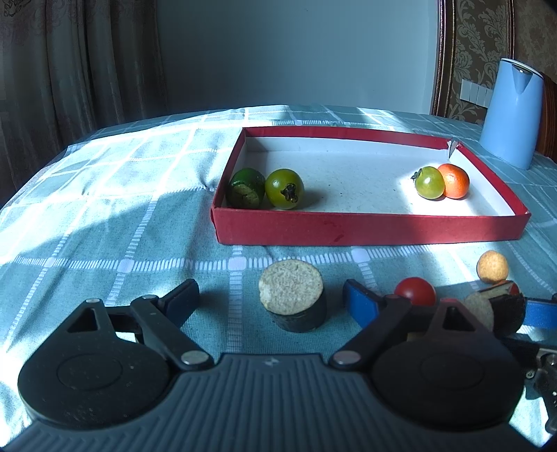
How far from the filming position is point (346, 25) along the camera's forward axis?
79.7 cm

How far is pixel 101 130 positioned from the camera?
0.52 m

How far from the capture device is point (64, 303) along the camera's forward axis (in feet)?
0.46

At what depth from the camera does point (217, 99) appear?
108.7cm

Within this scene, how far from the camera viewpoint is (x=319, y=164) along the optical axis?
0.981 feet

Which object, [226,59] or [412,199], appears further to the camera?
[226,59]

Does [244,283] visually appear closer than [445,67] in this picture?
Yes

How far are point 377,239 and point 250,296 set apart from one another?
0.10 metres

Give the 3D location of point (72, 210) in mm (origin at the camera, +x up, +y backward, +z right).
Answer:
(12, -235, -231)

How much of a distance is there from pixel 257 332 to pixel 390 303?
0.08 meters

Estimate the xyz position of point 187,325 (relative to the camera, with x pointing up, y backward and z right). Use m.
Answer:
(-0.062, -0.139, -0.050)

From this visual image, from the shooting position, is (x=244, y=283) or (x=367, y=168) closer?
(x=244, y=283)

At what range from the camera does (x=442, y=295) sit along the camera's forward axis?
149 mm

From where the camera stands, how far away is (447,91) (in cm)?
76.1

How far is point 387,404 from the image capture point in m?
0.04

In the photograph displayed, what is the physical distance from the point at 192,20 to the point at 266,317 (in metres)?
1.24

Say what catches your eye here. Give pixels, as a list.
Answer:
- dark cork cylinder (501, 313)

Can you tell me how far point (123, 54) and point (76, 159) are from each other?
0.77 m
